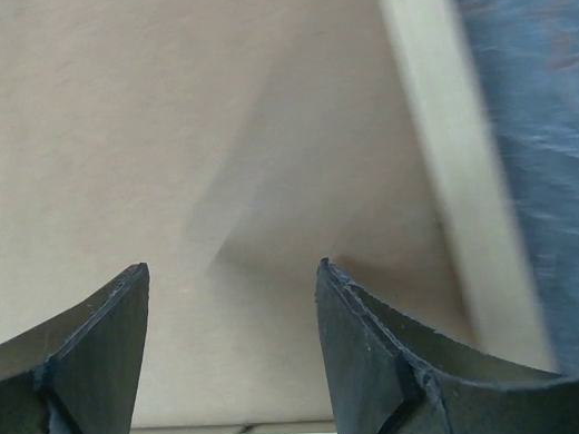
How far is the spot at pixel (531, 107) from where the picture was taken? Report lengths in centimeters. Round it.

14 cm

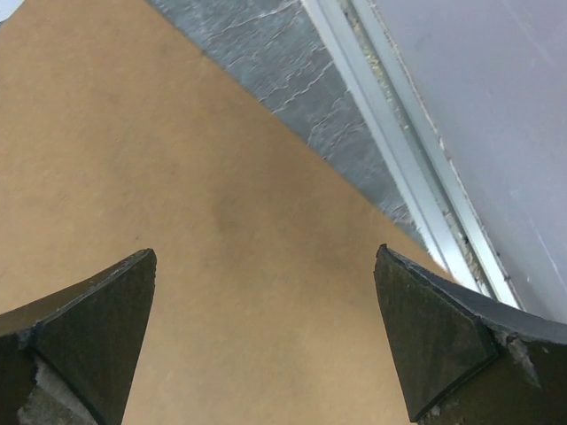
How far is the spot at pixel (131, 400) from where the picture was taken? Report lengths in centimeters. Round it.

20 cm

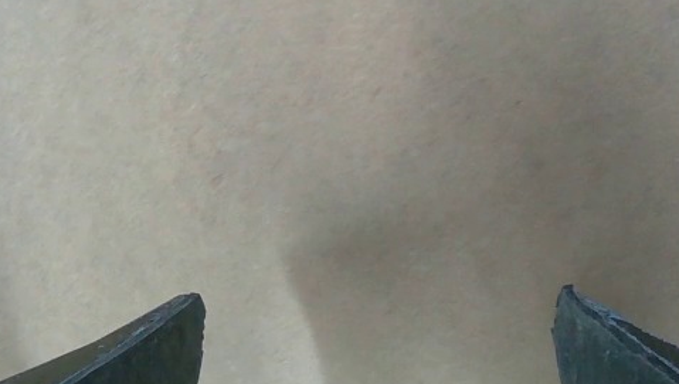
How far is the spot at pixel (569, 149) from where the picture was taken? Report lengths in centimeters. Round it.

15 cm

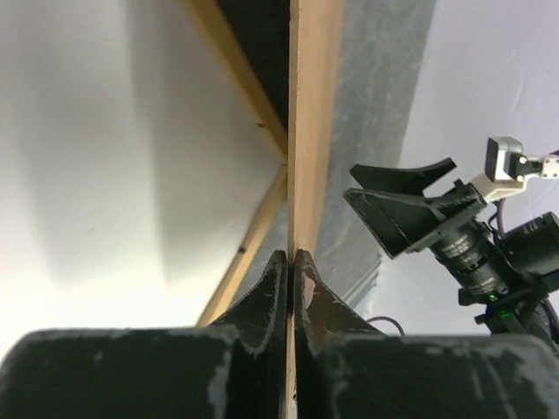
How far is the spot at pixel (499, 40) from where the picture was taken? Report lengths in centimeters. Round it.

61 cm

